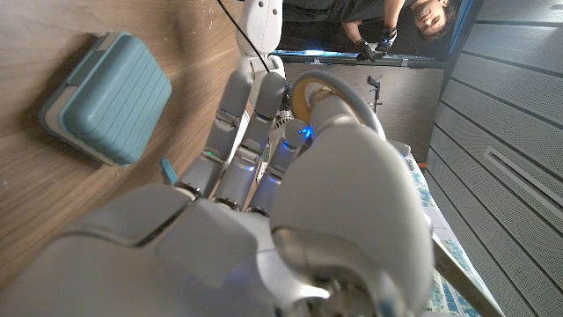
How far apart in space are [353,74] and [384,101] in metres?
0.415

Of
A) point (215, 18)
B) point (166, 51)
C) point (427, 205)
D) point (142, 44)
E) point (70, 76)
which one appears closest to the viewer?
point (70, 76)

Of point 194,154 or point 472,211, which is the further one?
point 472,211

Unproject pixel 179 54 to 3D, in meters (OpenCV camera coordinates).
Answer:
(-0.186, -0.181, 0.344)

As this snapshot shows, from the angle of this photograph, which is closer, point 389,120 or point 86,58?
point 86,58

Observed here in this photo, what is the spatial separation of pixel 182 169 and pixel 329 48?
1.989m

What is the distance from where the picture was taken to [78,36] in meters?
0.191

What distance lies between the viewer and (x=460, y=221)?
5.178 feet

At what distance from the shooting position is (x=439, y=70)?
1.892 metres

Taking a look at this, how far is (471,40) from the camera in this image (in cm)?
164.8

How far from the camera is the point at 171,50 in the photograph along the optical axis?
0.321 metres

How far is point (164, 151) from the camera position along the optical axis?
32.2 cm

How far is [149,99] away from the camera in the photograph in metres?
0.226

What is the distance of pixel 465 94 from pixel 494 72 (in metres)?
0.261

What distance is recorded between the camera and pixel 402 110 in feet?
6.580

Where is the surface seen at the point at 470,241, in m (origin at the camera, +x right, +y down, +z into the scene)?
(1.389, 0.530, 1.466)

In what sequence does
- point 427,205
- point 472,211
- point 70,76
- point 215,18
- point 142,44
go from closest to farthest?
point 70,76, point 142,44, point 215,18, point 427,205, point 472,211

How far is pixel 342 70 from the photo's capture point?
1.970m

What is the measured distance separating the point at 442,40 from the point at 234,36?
6.926 feet

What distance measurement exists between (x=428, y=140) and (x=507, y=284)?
127.8 centimetres

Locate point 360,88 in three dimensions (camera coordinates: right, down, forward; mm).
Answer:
(764, -722, 1989)

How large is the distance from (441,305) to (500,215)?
47.63 inches

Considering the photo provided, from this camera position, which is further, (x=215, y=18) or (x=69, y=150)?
(x=215, y=18)
